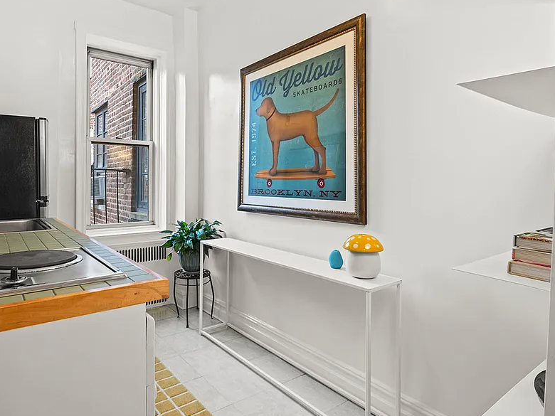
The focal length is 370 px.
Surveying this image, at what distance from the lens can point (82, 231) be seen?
118 inches

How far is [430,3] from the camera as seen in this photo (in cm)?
179

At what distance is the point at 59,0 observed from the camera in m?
2.78

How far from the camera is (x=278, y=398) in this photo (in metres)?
2.15

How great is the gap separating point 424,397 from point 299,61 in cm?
198

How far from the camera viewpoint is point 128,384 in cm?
104

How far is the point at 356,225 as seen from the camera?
2.15 meters

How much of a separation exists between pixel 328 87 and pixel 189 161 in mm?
1611

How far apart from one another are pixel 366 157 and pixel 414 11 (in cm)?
73

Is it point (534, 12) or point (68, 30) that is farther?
point (68, 30)

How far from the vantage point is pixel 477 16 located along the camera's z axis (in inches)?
65.2

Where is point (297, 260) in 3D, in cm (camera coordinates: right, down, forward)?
(11, 31, 228)

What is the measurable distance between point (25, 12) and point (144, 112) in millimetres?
1263

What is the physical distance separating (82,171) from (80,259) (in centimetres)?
205

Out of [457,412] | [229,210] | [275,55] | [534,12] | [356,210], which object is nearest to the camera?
[534,12]

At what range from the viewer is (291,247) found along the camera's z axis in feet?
8.32

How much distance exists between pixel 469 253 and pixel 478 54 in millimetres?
841

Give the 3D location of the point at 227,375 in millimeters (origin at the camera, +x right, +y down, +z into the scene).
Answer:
(-326, 1048, 2347)

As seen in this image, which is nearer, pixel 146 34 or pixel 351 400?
pixel 351 400

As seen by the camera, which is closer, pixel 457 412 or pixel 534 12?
pixel 534 12

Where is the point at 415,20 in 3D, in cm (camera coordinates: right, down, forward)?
(65, -90, 184)

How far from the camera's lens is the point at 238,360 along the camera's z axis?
8.40 feet

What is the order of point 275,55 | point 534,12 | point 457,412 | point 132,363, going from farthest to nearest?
point 275,55, point 457,412, point 534,12, point 132,363
